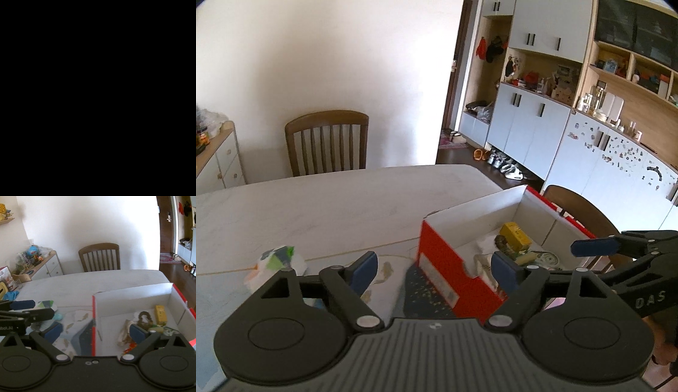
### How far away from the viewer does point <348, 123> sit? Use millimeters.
1076 mm.

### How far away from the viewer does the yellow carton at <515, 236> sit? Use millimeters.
449 mm.

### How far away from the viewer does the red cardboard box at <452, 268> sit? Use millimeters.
299 mm.

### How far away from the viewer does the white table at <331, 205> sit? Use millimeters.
488 mm.

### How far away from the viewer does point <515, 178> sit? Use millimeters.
2405 mm.

